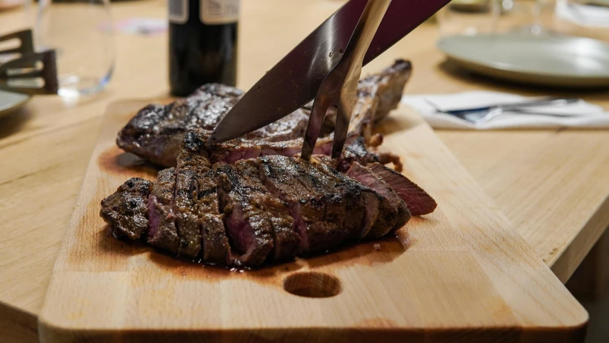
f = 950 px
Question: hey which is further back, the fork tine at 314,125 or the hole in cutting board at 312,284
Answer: the fork tine

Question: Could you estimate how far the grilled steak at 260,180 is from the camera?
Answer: 55.0 cm

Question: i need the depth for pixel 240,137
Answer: 61.2 cm

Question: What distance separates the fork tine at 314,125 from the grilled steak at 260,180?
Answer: 5.6 cm

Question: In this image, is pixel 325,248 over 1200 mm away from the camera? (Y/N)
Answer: N

